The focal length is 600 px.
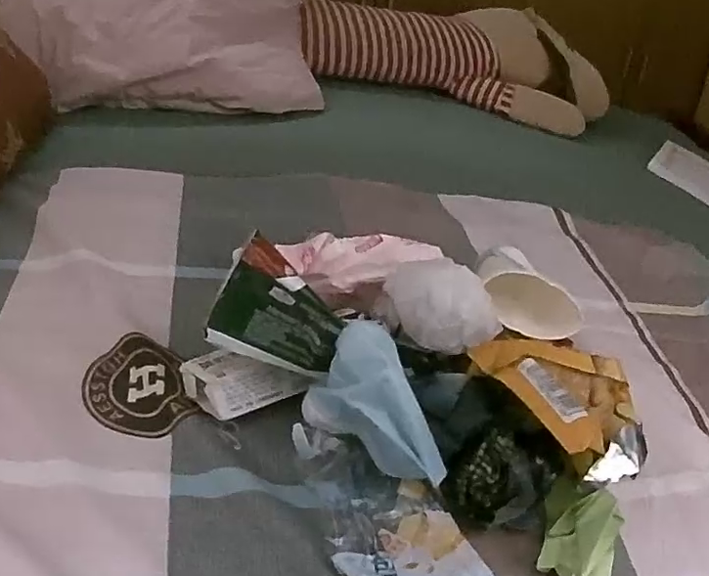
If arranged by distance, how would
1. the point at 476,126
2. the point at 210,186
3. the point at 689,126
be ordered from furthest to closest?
the point at 689,126 → the point at 476,126 → the point at 210,186

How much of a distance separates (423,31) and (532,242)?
0.60 m

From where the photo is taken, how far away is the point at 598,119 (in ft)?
4.21

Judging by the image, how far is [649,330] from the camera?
541 millimetres

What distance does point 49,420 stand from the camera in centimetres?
30.7

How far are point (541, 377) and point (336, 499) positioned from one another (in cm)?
12.5

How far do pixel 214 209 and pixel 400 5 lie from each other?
3.318 ft

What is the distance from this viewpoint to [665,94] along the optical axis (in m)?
1.55

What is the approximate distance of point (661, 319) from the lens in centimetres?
56.5

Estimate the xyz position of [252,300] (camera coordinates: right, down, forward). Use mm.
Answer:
(-54, 6, 318)

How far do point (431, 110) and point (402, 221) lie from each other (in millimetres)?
465

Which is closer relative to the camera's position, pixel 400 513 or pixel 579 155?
pixel 400 513

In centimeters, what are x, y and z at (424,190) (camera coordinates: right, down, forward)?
(8.2, -11.3, 68.1)

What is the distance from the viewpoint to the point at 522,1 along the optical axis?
136.0 cm

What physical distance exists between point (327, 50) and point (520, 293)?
0.71 m

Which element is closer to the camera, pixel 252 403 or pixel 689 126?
pixel 252 403

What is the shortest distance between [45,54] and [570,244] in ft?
2.27

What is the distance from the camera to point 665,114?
1.59m

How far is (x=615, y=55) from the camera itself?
1.47 meters

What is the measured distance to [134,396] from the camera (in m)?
0.34

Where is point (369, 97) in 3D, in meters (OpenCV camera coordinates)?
(0.035, -0.319, 0.975)

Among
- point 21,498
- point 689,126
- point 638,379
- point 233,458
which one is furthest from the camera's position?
point 689,126

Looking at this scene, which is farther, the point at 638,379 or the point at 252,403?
the point at 638,379
